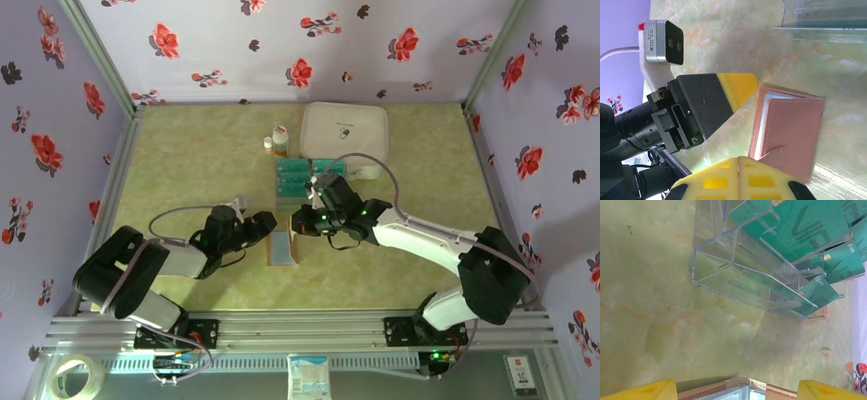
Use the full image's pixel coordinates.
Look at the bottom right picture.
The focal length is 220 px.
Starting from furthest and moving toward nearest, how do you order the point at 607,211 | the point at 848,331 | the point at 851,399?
the point at 848,331 > the point at 607,211 > the point at 851,399

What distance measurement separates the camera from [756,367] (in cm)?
18.9

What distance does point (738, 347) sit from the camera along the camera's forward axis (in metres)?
0.169

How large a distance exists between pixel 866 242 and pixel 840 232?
2.81 inches

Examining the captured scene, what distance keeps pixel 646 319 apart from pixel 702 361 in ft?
0.154

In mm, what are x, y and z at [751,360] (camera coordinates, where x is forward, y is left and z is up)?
(182, -15, -51)

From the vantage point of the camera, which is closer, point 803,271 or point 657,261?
point 657,261

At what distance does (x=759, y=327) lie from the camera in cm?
19.8

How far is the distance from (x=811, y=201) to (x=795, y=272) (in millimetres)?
73

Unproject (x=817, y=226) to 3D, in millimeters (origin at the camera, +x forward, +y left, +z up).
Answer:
(154, -59, 51)

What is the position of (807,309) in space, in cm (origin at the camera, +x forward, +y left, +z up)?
(25.1, -8.5, -1.1)

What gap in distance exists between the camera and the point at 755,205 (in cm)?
11.9

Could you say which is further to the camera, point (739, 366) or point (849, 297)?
point (849, 297)

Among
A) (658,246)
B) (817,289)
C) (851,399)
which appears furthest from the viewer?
(817,289)

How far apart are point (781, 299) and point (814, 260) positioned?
0.148 ft

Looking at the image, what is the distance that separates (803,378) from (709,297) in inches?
7.83

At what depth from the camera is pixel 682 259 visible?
129 millimetres

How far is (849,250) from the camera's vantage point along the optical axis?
194 millimetres

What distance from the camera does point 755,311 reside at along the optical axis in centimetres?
19.4

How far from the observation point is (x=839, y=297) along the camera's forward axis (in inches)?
10.25

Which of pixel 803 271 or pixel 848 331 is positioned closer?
pixel 803 271

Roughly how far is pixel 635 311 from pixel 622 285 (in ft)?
0.045

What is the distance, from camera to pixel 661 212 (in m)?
0.120
